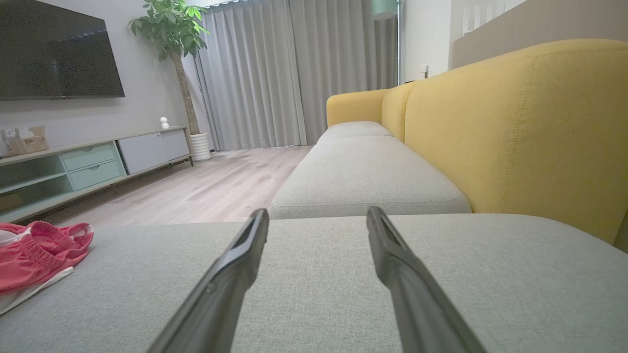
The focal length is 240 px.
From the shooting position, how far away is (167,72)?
307.3 centimetres

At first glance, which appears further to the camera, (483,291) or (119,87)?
(119,87)

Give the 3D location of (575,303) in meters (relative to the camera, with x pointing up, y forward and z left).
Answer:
(-0.110, 0.234, -0.269)

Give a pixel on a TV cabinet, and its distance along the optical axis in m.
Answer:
[88,162], 1.812 m

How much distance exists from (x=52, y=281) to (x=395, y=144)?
1.235m

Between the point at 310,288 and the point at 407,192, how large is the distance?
0.454 metres

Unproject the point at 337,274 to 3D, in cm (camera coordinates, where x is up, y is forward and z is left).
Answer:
(-9.9, 30.4, -2.9)

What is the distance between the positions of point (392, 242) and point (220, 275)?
0.056 meters

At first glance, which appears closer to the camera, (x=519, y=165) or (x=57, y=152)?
(x=519, y=165)

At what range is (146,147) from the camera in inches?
91.82

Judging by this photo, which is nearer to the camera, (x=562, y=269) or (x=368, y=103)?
(x=562, y=269)

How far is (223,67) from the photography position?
357.5cm

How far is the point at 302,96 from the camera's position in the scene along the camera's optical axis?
3552 mm

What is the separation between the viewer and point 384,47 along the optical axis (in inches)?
126.20

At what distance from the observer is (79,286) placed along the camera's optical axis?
33.6 cm

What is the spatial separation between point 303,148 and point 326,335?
3338 mm

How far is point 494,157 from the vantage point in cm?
55.9

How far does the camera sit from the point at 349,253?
13.59 inches

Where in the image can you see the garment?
(35, 255)
